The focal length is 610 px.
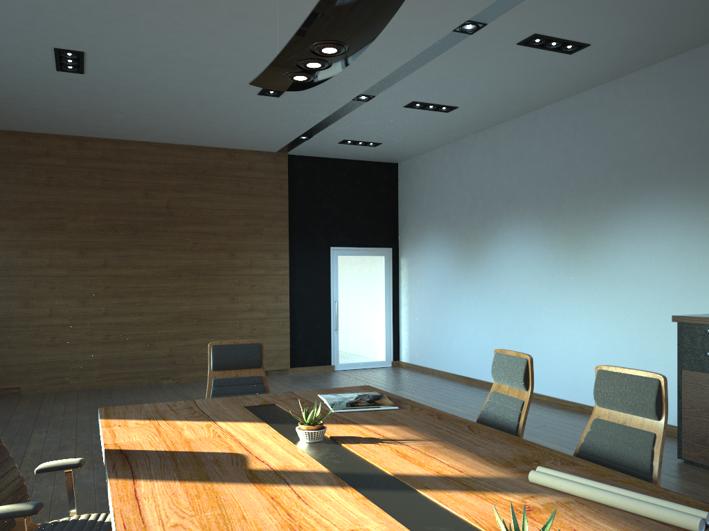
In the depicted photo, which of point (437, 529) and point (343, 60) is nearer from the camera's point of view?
point (437, 529)

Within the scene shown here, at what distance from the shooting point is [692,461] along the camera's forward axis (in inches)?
199

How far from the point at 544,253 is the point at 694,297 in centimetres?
213

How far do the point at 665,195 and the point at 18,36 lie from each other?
6205mm

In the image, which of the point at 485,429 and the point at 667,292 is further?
the point at 667,292

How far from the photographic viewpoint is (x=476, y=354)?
357 inches

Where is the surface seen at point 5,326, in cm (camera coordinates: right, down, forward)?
(-488, 46, 858)

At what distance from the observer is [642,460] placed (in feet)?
8.77

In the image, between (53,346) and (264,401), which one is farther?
(53,346)

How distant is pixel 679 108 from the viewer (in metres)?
5.93

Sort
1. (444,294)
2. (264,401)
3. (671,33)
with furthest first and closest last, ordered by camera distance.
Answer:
(444,294) → (671,33) → (264,401)

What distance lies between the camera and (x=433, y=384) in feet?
30.3

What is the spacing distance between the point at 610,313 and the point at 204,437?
17.1 ft

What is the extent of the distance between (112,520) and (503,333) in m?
7.05

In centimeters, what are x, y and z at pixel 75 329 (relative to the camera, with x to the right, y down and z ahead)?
(-407, 52, 895)

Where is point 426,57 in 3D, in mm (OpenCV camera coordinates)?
(701, -2297, 5943)

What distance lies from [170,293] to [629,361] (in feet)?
21.4

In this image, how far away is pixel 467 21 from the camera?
16.8 ft

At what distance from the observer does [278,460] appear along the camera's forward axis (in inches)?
100

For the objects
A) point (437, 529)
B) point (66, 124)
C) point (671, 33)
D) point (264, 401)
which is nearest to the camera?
point (437, 529)

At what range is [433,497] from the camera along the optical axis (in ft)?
6.85

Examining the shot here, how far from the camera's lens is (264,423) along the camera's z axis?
322 centimetres

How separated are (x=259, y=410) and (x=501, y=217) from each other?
19.0ft
